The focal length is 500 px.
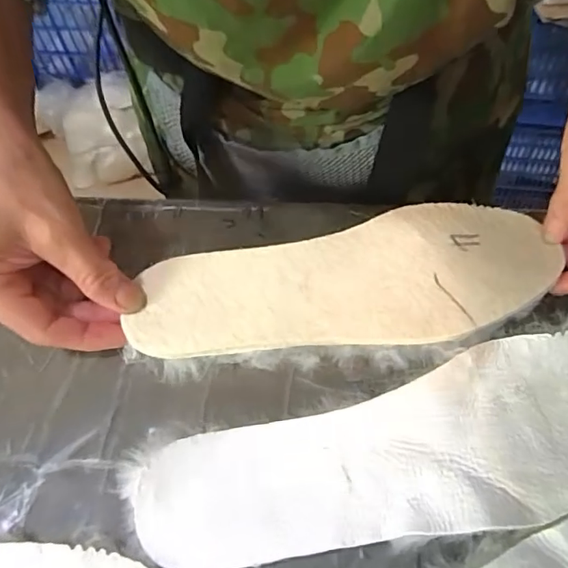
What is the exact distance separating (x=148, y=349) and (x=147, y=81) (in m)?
0.213

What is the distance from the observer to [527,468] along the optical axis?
0.219 m

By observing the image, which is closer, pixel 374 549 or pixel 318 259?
pixel 374 549

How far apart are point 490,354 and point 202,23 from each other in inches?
8.02

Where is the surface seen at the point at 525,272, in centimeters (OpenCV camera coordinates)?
(14.2, -0.6, 27.7)

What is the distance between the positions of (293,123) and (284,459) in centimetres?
21.5

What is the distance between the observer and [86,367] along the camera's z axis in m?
0.292

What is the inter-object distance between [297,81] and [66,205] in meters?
0.131

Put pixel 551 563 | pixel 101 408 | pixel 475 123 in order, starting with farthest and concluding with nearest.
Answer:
pixel 475 123 → pixel 101 408 → pixel 551 563

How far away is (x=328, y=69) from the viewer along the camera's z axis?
0.243 m

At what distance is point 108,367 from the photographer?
0.291 metres

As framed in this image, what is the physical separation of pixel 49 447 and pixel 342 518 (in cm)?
15.5

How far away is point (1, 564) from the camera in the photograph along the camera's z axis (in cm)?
22.6

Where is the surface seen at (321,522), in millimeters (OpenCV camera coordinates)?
(19, 109, 220)

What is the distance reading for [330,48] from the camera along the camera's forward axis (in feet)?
0.763

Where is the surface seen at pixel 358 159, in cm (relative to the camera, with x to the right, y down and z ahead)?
(5.6, -8.6, 35.7)

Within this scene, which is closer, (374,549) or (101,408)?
(374,549)

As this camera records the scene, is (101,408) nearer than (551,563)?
No

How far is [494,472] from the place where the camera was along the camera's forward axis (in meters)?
0.220

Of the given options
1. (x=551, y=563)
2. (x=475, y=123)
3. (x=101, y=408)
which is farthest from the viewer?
(x=475, y=123)

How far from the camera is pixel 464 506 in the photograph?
8.38 inches

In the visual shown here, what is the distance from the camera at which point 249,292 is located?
0.285 meters

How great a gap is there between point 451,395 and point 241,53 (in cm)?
19.2
